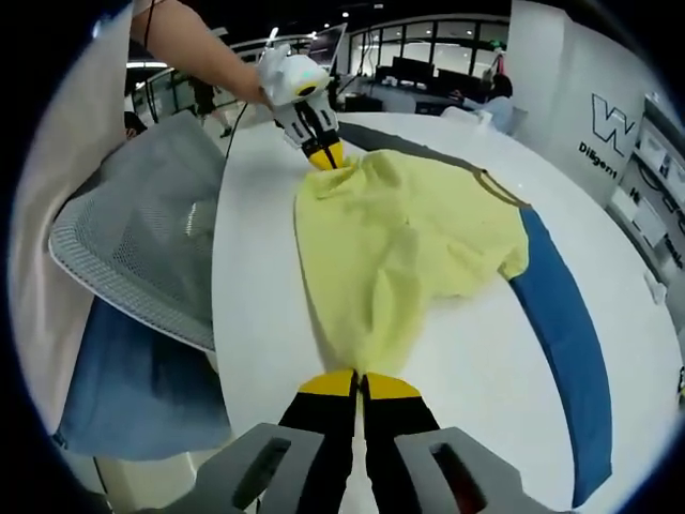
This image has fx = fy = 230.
[INFO] real distance the point at 308,337 to the point at 285,395: 49 mm
[INFO] the point at 308,337 depth value: 168 mm
[INFO] viewer distance to the point at 323,274: 205 mm
[INFO] line length the point at 323,274 to the point at 355,164: 186 mm
[INFO] the point at 355,164 distance from lens: 304 mm
